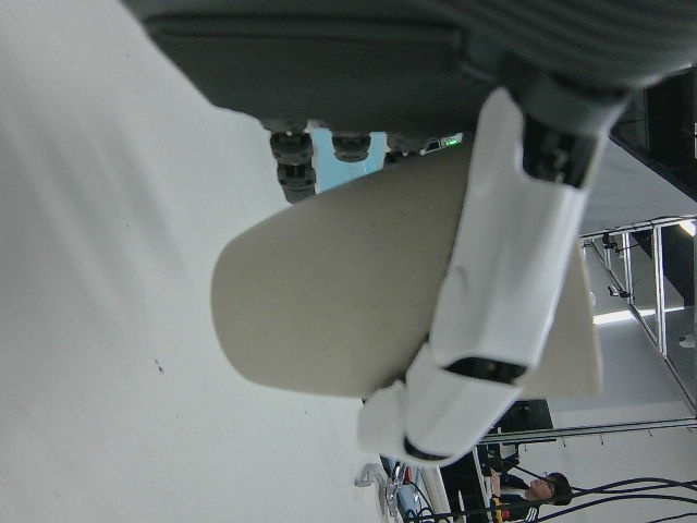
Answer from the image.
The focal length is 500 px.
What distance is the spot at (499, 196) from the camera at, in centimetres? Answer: Close to 9.1cm.
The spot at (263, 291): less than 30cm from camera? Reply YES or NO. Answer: YES
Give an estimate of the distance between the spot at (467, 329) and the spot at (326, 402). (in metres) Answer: roughly 0.491m
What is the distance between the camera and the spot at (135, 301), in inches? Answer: About 11.9in from the camera.
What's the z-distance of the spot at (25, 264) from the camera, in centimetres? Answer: 23.7cm from the camera.
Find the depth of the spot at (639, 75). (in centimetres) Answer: That's 7.7cm.
